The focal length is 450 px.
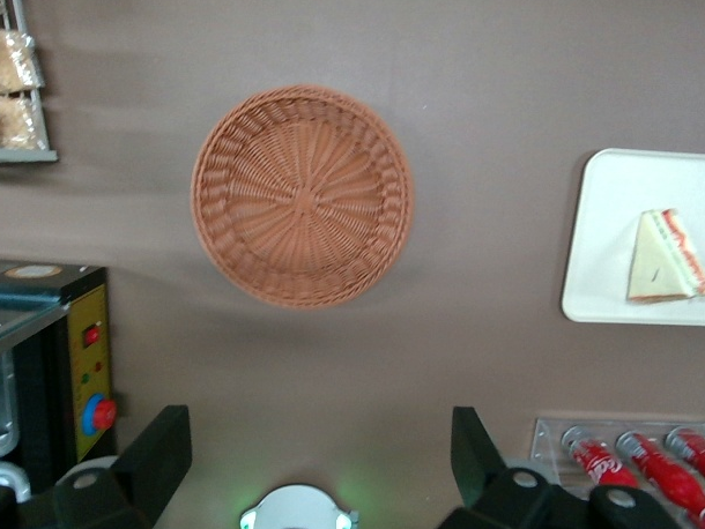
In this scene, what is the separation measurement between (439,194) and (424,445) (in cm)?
41.9

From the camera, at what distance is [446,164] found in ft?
2.121

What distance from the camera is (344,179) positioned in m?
0.629

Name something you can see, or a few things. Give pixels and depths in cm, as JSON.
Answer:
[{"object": "tray", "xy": [609, 229], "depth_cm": 67.7}, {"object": "basket", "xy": [304, 195], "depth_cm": 63.2}, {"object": "sandwich", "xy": [668, 258], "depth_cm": 62.6}]

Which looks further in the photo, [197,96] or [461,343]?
[461,343]

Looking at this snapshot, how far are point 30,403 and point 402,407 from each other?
519 millimetres

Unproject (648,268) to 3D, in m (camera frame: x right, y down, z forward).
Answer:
(0.442, 0.006, 0.658)

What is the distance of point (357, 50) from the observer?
1.991 ft

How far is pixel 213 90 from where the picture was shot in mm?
611

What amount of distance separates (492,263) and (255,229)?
14.12 inches

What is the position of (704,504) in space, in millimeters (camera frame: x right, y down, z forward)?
(470, 320, 588)

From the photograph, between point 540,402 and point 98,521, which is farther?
point 540,402

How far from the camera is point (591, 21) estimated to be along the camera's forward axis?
61.2 centimetres

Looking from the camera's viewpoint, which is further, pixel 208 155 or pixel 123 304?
pixel 123 304

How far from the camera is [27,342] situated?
0.538 m

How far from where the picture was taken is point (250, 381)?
71.1 cm

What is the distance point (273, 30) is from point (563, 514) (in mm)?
638

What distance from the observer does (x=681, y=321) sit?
0.718 meters
